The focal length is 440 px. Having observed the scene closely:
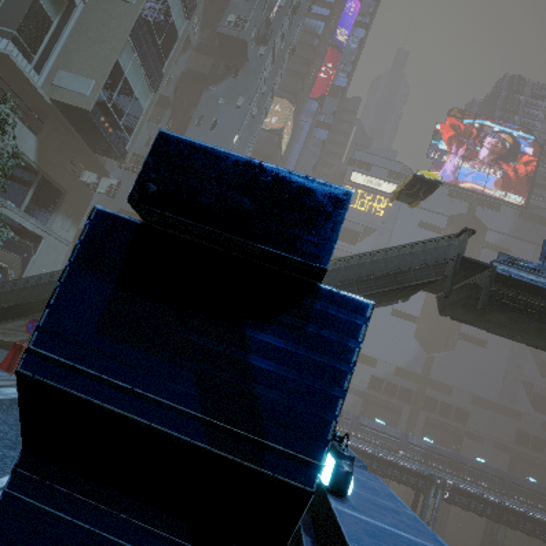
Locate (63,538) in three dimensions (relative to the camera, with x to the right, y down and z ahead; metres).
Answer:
(-1.27, 1.60, 2.61)

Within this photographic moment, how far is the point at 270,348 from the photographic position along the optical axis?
239cm

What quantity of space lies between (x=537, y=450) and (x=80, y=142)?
84.5m

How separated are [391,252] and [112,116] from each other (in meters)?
18.2

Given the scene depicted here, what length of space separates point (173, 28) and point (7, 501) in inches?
1260

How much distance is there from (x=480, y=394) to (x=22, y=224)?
77.5m

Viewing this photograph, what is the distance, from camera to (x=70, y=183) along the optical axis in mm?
27755

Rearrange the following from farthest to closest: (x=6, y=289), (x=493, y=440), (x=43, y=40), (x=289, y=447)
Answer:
(x=493, y=440)
(x=43, y=40)
(x=6, y=289)
(x=289, y=447)

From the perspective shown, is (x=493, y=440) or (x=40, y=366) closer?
(x=40, y=366)

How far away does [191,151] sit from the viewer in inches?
92.1

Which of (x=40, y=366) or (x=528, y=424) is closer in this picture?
(x=40, y=366)

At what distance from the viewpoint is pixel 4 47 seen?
1960cm

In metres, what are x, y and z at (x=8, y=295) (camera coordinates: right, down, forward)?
(-10.25, 0.85, 16.57)

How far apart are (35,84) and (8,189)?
5.62 metres

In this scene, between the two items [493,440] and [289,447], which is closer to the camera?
[289,447]

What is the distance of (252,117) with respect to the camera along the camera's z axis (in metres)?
48.4

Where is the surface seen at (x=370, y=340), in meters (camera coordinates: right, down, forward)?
(17.49, 12.18, 80.74)

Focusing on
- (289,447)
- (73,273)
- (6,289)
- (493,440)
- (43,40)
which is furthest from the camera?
(493,440)

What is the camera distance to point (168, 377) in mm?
2361

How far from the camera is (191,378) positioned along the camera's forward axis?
2.36 m

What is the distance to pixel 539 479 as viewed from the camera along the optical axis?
7555 centimetres

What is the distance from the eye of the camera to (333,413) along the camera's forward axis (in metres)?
2.32

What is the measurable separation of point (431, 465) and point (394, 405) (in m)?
26.0
